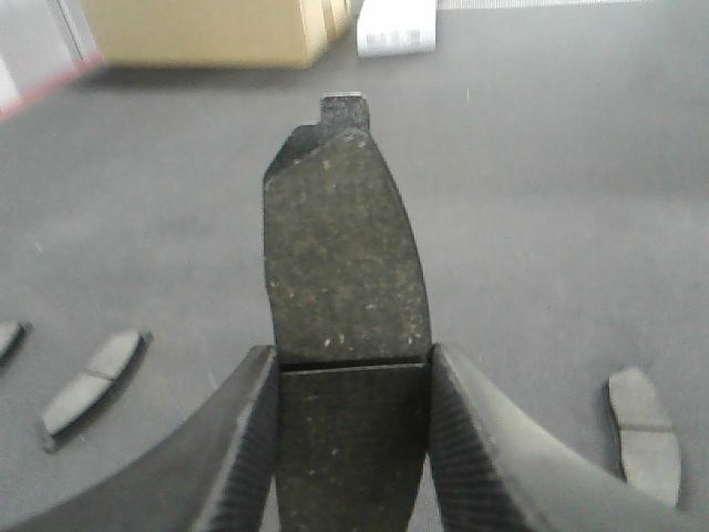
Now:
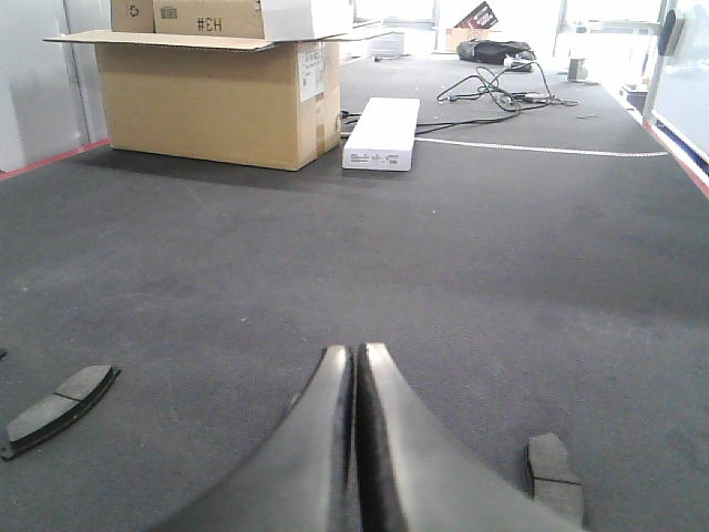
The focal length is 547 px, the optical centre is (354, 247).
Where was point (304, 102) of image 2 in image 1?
out of view
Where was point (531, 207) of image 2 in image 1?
[580, 75]
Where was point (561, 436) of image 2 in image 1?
[644, 367]
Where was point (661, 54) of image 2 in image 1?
out of view
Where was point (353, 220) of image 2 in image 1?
[378, 119]
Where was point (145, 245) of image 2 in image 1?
[157, 180]
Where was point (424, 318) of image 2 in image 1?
[472, 234]
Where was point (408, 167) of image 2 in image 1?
[433, 45]
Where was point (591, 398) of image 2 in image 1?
[674, 314]
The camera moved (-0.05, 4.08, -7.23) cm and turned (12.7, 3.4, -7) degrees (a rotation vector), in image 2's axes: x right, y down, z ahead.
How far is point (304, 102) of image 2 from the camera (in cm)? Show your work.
Same point in image 1: out of view, so can't triangulate
Depth ≈ 107.1 cm
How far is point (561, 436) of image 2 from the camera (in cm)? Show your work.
Same point in image 1: (644, 367)
Lens distortion: small
Corrected for the turn = (644, 367) rotated by (-12.7, -3.4, 7) degrees = (601, 533)
Disparity in y = 533 - 436 = 97 px
Pixels from centre = 533 - 247 = 286 px
Depth = (focal length × move down - pixels from centre × move ahead) / disparity = (547 × 4.08 - 286 × (-7.23)) / 97 = (2231.76 - (-2067.78)) / 97 = 4299.54 / 97 = 44.3 cm
